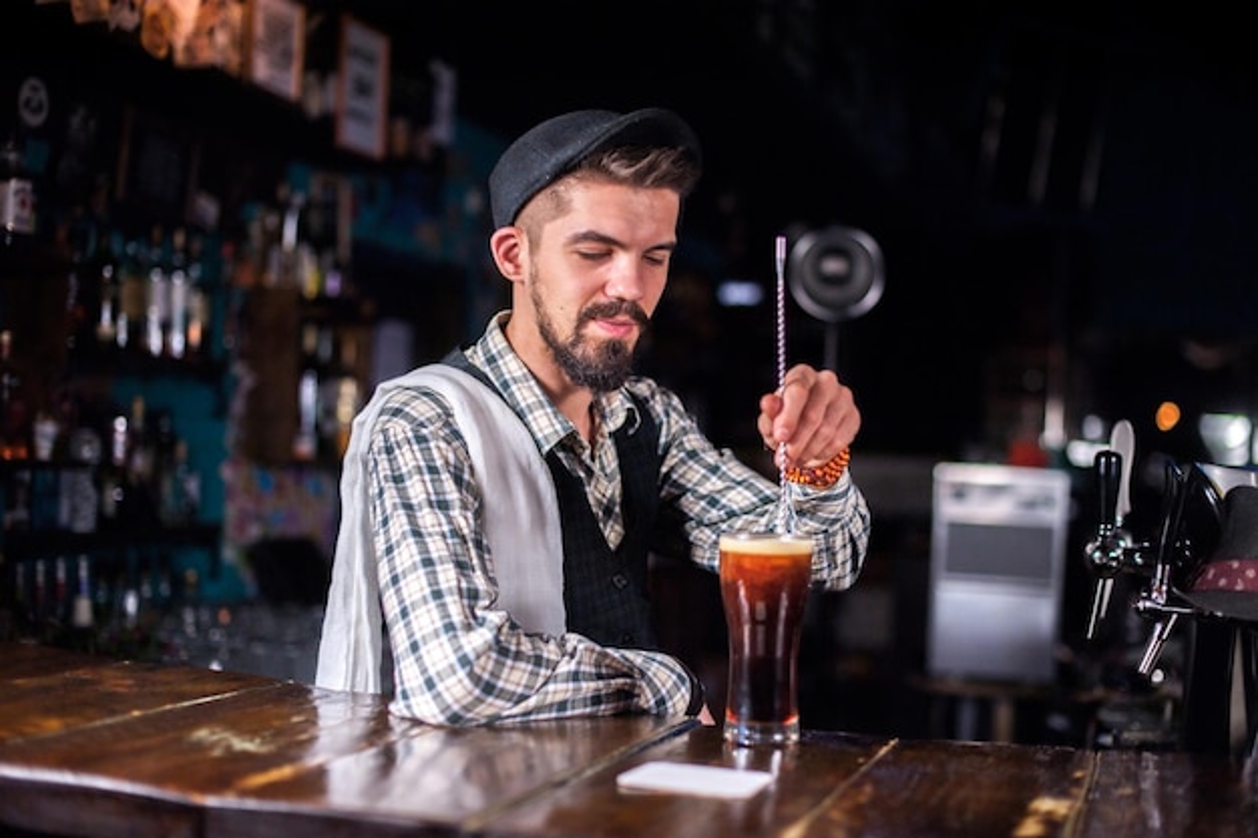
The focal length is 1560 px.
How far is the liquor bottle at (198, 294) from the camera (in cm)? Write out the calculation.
Edges: (198, 232), (197, 353)
Real span: about 35.6 cm
Span in pixels = sqrt((198 - 197)^2 + (353 - 232)^2) = 121 px
Distance = focal length * real span / span in pixels = 1560 * 35.6 / 121 = 459.0 cm
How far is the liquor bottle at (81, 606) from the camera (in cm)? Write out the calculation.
Edges: (83, 554), (83, 647)
Real span: about 22.9 cm
Span in pixels = 647 - 554 = 93 px
Distance = focal length * real span / span in pixels = 1560 * 22.9 / 93 = 384.1 cm
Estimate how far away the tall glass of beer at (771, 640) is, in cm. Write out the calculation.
Edges: (765, 534), (765, 745)
Real span: about 23.8 cm
Span in pixels = 745 - 534 = 211 px
Distance = focal length * real span / span in pixels = 1560 * 23.8 / 211 = 176.0 cm
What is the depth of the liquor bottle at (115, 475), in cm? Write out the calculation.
Edges: (118, 415), (110, 522)
Real span: about 29.1 cm
Span in pixels = sqrt((118 - 110)^2 + (522 - 415)^2) = 107 px
Distance = focal length * real span / span in pixels = 1560 * 29.1 / 107 = 424.3 cm
